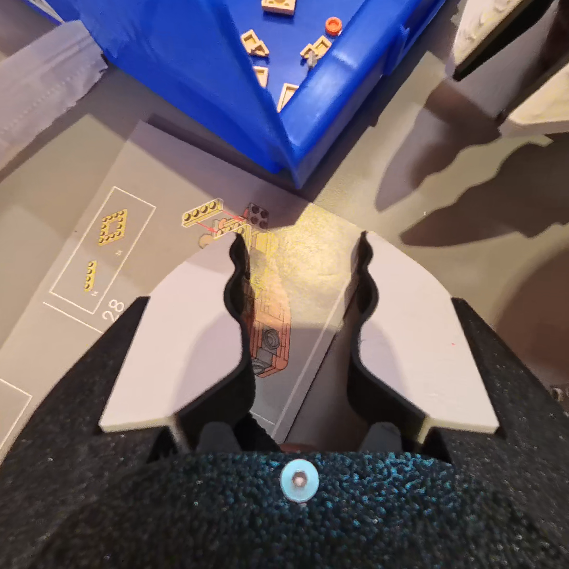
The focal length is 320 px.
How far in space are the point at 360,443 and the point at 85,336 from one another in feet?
0.424

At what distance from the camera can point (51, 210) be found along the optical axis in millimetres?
155

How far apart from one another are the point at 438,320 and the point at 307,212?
84mm

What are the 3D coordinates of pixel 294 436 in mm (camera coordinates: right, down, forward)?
(5, 65, 143)

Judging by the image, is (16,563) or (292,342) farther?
(292,342)

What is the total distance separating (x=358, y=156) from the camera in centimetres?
14.9

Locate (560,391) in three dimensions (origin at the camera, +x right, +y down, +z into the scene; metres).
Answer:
(0.105, 0.040, 0.117)

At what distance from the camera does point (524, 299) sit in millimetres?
141

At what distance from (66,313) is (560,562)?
173mm

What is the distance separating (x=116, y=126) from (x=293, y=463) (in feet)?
0.553

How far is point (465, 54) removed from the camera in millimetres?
68

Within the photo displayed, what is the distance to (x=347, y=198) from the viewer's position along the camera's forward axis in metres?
0.148

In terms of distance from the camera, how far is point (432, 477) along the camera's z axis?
0.050m

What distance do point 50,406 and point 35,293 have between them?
0.355 feet

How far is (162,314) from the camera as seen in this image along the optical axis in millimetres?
88

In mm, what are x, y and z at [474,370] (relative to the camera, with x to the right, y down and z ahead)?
(43, 19, 70)

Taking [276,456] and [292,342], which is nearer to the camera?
[276,456]

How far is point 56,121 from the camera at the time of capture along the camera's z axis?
0.516ft

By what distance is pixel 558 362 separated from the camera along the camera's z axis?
5.45 inches

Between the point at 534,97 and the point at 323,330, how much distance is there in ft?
0.352
